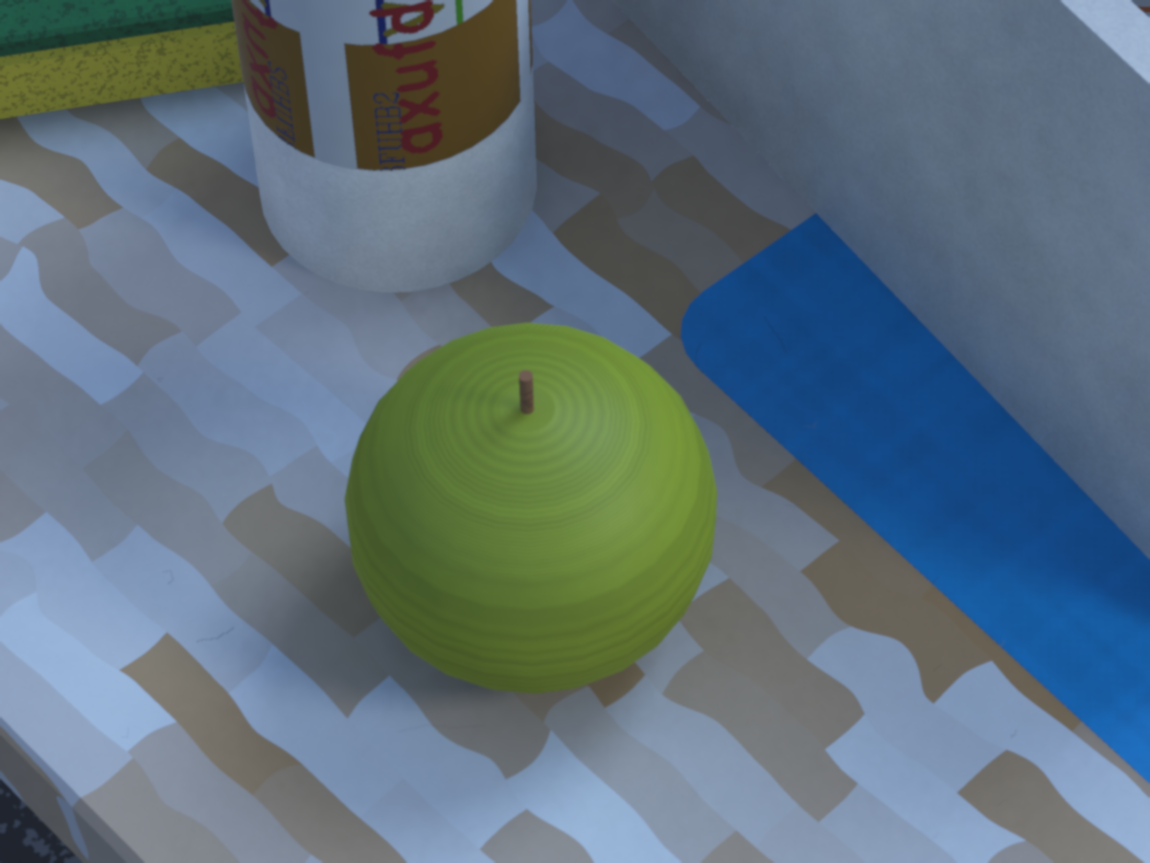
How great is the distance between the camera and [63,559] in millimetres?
648

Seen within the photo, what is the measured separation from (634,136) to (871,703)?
0.150 meters

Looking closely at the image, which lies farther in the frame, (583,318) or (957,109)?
(583,318)

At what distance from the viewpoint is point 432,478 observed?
586 millimetres

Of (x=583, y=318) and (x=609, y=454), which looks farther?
(x=583, y=318)

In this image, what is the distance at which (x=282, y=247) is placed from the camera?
0.693 metres

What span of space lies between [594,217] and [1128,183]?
0.492ft

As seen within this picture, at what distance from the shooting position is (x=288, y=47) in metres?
0.629

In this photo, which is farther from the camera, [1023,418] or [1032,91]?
[1023,418]

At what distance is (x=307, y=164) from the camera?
2.158 ft

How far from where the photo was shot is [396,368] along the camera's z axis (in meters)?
0.674

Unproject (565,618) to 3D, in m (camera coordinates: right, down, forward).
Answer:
(-0.002, 0.034, 0.586)

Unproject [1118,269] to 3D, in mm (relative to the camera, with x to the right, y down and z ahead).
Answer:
(100, -30, 598)

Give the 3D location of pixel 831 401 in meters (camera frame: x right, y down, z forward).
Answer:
(0.053, -0.006, 0.667)

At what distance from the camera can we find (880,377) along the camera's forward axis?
0.671 m

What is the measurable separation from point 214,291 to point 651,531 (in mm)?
142

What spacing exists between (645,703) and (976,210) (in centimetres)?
11.6

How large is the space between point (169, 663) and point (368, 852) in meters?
0.058

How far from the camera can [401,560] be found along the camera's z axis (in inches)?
23.23

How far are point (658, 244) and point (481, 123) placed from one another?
0.192 ft

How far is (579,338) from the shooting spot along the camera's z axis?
0.604 meters
